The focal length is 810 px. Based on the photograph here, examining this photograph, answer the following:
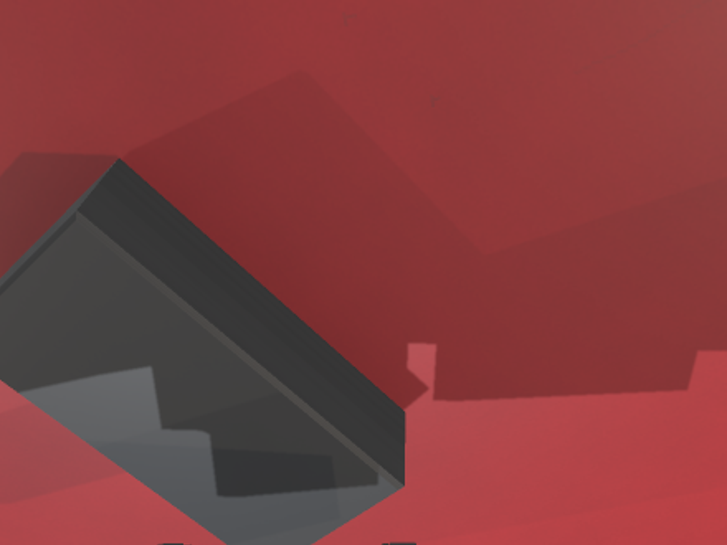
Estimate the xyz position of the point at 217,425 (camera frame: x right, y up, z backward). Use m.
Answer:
(-0.026, -0.028, -0.147)

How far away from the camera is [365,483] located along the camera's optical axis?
152mm

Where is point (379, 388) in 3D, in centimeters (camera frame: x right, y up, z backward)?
(0.3, -2.4, -16.9)

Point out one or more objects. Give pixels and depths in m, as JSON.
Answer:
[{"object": "block", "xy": [189, 374], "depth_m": 0.141}]

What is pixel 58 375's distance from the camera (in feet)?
0.47

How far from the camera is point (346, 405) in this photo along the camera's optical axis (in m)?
0.15

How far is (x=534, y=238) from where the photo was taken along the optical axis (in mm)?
151

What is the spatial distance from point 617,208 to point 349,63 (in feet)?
0.18

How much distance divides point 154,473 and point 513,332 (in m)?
0.07

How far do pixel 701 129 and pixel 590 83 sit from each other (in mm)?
21

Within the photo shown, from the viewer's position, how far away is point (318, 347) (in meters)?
0.16

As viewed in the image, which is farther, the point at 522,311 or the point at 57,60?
the point at 522,311

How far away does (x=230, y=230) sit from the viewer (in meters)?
0.15

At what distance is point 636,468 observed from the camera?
0.18 metres

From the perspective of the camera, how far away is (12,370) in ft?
0.47

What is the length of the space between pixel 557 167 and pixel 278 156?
0.05 meters
